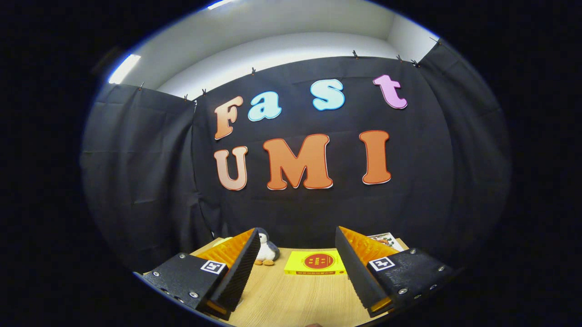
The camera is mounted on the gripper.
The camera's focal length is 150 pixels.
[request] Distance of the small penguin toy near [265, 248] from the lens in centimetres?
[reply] 58.9
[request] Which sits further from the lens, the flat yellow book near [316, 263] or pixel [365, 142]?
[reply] pixel [365, 142]
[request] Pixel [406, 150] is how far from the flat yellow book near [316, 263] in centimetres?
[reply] 76.4
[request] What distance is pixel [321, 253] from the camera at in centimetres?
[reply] 56.3
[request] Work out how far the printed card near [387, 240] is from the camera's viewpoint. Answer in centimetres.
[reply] 49.1
